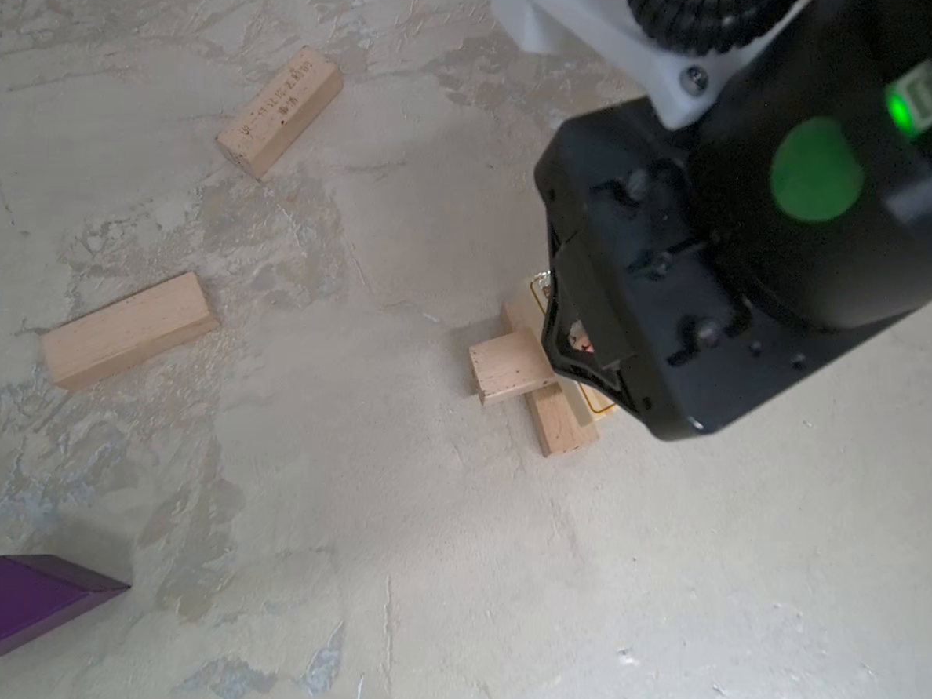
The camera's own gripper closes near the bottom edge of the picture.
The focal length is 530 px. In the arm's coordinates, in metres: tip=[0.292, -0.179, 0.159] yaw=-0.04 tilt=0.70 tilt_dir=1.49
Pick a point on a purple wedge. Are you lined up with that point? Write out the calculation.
Purple wedge: pixel (24, 615)
Spot straight below the gripper: (456, 594)
Error right in the picture ≈ -0.166 m
Error up in the picture ≈ -0.003 m
Picture right, in the arm's axes = (cos(yaw), sin(yaw)) = (cos(-0.04), sin(-0.04)) = (0.999, -0.040)
Picture up, in the arm's axes = (-sin(yaw), cos(yaw)) = (0.040, 0.999)
Move = error right × picture right + error up × picture up = -0.166 × (0.999, -0.040) + (-0.003) × (0.040, 0.999) = (-0.166, 0.004) m
Goal = tip + move = (0.292, -0.179) + (-0.166, 0.004) = (0.126, -0.175) m
Length of the move = √((-0.166)² + 0.004²) = 0.166 m
Lined up (within 0.02 m)? 0.166 ≥ 0.02, so no
